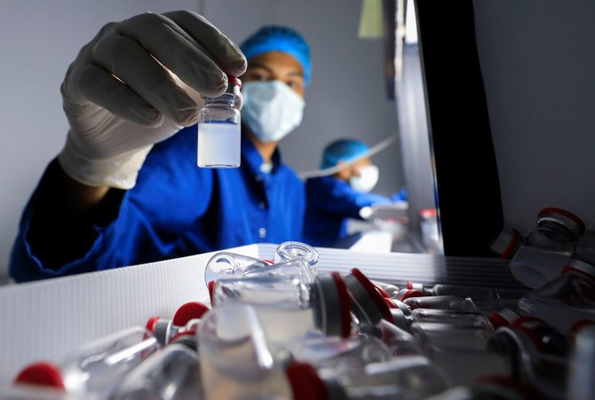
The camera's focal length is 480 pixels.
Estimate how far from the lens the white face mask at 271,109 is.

1.226 meters

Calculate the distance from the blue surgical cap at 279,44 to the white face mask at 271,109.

0.183 meters

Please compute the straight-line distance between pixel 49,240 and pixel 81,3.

0.482 meters

